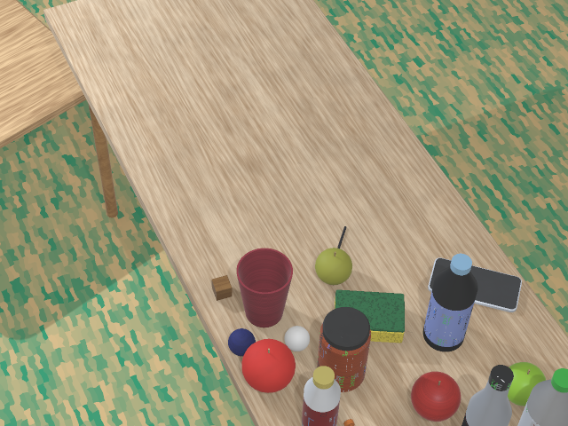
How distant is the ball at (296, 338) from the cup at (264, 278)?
0.12 meters
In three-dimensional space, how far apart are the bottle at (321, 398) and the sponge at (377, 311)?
0.23 meters
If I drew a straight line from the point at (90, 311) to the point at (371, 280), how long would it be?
0.96 meters
